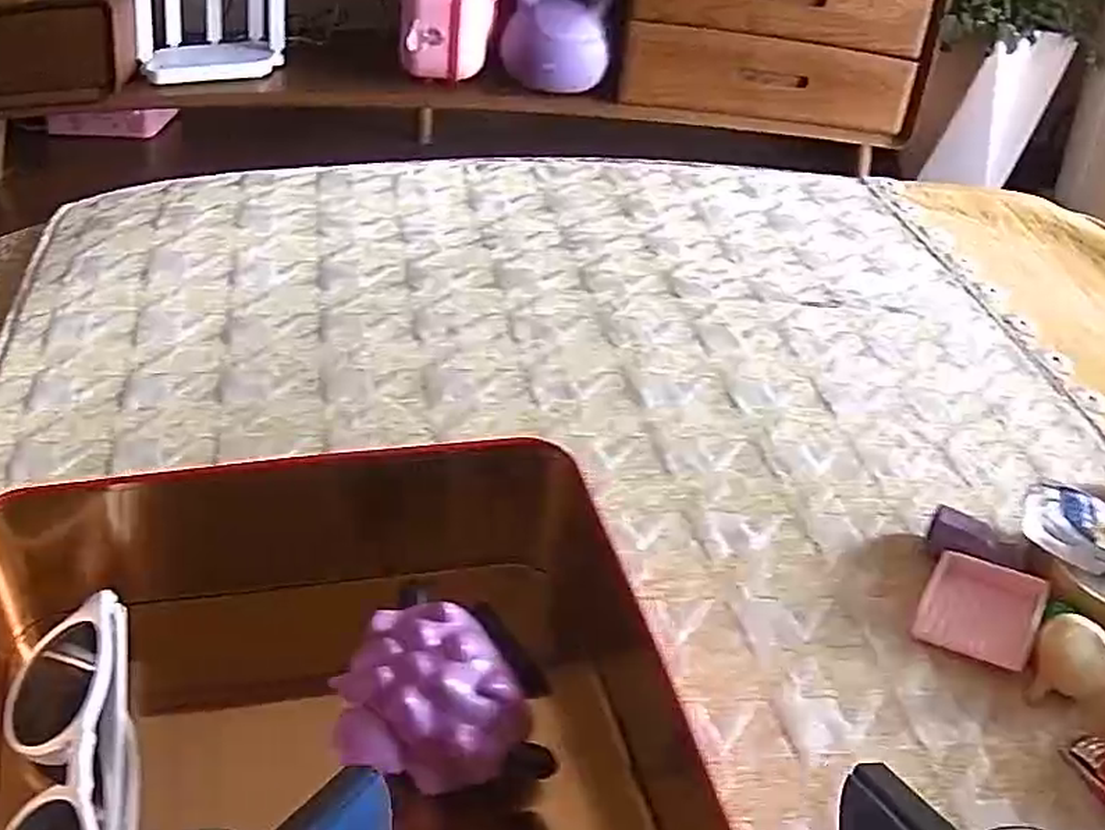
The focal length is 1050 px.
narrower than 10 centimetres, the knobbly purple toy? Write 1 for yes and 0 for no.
1
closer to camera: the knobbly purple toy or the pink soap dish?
the knobbly purple toy
